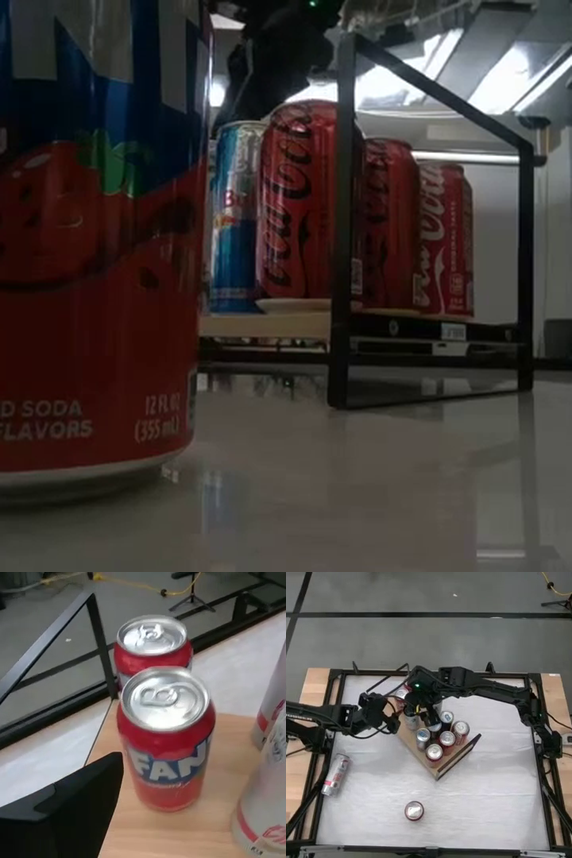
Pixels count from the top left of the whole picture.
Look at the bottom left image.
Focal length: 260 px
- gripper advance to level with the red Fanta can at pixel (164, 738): 0.036 meters.
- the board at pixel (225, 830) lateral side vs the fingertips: Right.
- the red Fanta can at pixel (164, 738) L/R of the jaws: Left.
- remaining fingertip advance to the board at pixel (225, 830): 0.079 meters.
